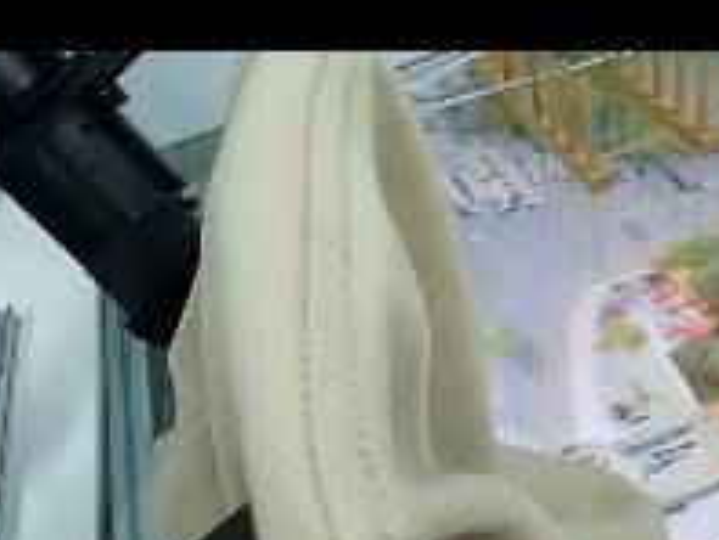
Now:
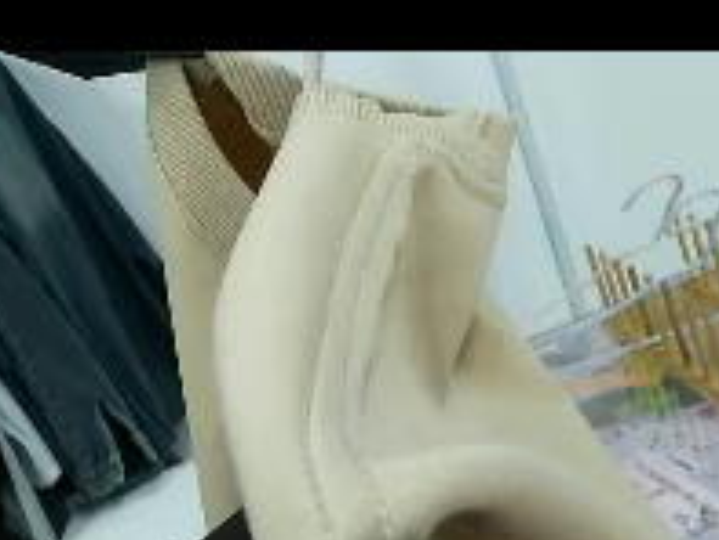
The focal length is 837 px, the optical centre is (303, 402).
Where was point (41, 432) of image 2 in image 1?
out of view
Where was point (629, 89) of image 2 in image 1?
out of view
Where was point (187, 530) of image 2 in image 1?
[27, 259]
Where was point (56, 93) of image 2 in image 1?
out of view
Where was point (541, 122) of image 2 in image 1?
out of view
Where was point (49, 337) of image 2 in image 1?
out of view
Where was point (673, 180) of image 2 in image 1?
out of view
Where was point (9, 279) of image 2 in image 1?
out of view
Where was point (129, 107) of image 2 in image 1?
out of view
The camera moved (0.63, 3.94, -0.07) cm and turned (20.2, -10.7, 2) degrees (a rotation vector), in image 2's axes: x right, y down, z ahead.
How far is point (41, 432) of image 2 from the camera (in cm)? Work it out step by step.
In image 1: out of view, so can't triangulate
Depth ≈ 112.4 cm
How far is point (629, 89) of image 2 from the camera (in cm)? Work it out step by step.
In image 1: out of view, so can't triangulate
Depth ≈ 111.3 cm
